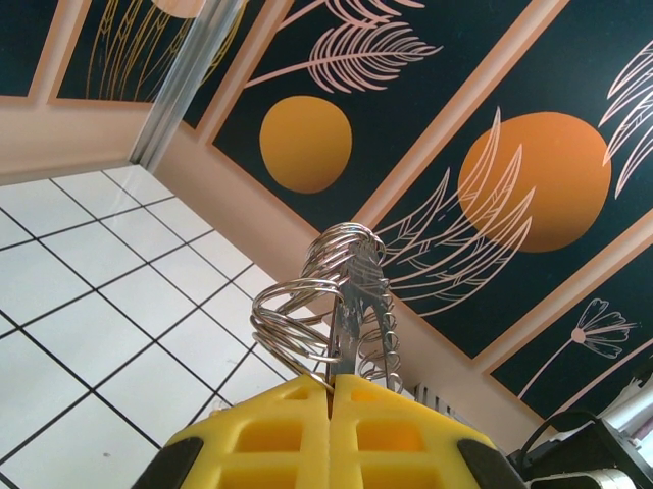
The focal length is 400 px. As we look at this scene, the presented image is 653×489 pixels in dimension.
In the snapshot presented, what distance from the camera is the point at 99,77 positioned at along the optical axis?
60.4 cm

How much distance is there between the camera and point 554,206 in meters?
0.657

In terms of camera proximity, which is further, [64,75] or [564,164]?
[564,164]

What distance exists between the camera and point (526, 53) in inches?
23.78

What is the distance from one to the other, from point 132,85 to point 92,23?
14.8cm

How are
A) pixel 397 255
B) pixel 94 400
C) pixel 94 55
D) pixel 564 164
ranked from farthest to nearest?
pixel 397 255 > pixel 564 164 > pixel 94 55 > pixel 94 400

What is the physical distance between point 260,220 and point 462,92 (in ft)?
1.426

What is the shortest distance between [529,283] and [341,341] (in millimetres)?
700

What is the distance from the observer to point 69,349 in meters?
0.429

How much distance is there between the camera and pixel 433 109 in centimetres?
66.5

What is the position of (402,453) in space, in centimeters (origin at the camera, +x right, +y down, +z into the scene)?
(1.2, 3.1, 6.1)

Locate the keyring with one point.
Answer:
[352,296]

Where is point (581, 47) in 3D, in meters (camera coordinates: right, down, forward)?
(0.374, -0.291, 0.583)

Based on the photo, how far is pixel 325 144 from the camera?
73.4 cm

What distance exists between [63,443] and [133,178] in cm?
49.2

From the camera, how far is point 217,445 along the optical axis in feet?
0.205

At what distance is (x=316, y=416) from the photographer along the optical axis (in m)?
0.071

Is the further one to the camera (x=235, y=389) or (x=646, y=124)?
(x=646, y=124)
